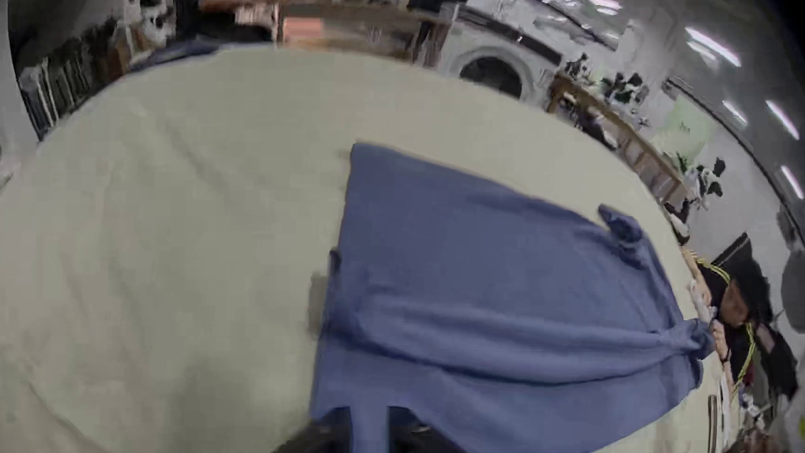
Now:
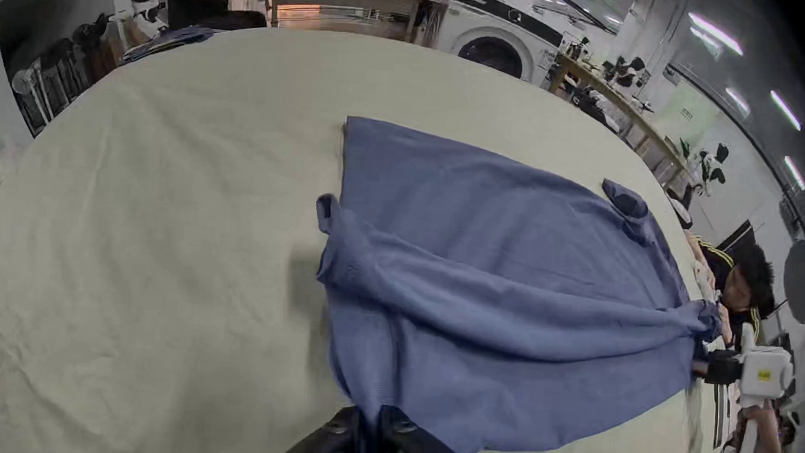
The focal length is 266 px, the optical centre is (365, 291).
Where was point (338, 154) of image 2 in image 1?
[342, 183]
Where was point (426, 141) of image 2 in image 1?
[426, 170]
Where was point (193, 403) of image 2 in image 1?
[197, 421]
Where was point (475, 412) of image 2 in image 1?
[465, 436]
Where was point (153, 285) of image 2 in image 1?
[160, 305]
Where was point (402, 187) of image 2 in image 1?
[402, 218]
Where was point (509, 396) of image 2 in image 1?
[498, 421]
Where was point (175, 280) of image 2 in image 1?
[181, 303]
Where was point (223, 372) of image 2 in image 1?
[226, 394]
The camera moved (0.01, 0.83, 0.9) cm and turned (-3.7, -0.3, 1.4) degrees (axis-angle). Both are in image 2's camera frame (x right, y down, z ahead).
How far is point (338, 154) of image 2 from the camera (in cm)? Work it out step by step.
In image 1: (342, 183)
Lens distortion: too large to triangulate
Depth ≈ 22.5 cm
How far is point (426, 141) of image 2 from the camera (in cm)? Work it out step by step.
In image 1: (426, 170)
Lens distortion: too large to triangulate
Depth ≈ 25.9 cm
